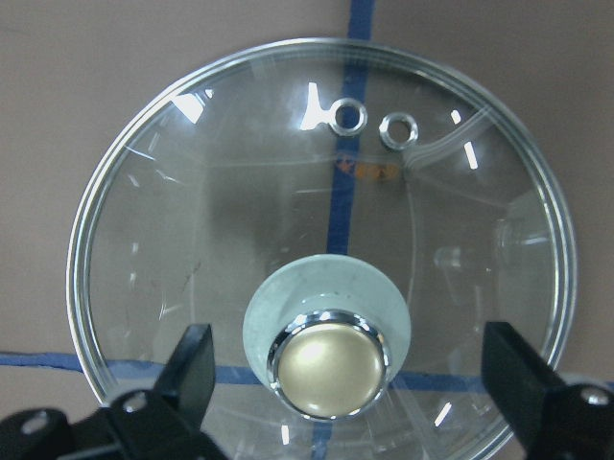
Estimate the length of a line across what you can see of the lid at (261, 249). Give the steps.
Physical span ≈ 24.4 cm
Opposite edges: (70, 249), (574, 249)
Span in the image = 574 - 70 = 504 px
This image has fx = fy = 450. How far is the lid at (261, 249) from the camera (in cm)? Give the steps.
Distance from the camera = focal length * physical span / span in the image = 450 * 24.4 / 504 = 21.8 cm
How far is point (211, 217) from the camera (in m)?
0.211
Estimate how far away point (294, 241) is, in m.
0.216
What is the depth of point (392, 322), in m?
0.176
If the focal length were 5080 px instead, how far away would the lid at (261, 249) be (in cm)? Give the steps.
Distance from the camera = focal length * physical span / span in the image = 5080 * 24.4 / 504 = 245.9 cm
